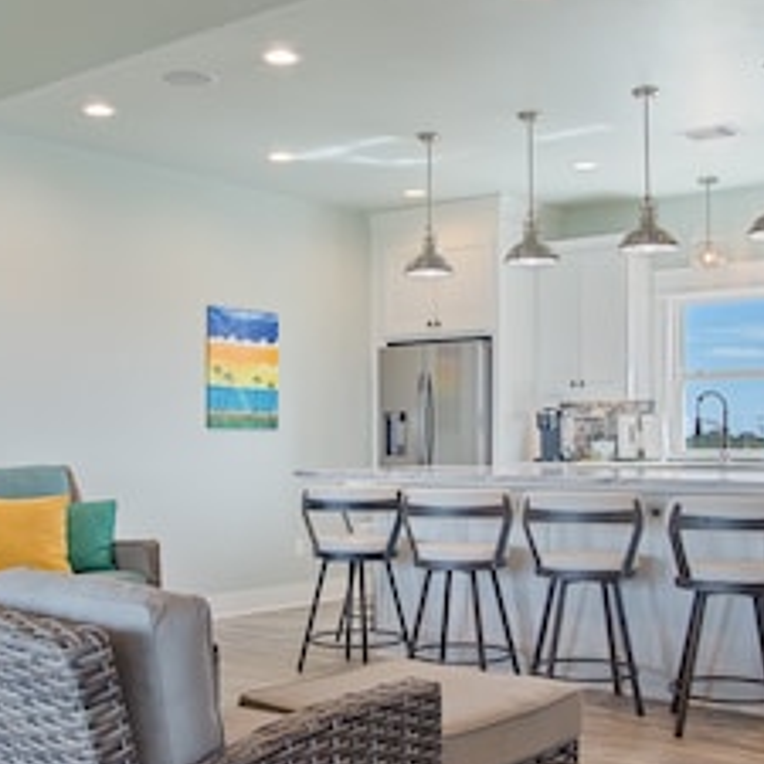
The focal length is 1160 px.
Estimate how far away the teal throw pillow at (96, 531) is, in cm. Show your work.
Edges: (93, 499), (91, 572)
Real size ≈ 35.5 cm
Size in the image = sqrt((93 - 91)^2 + (572 - 499)^2) = 73 px
Distance from the camera = focal length * real size / size in the image = 1160 * 35.5 / 73 = 564.1 cm
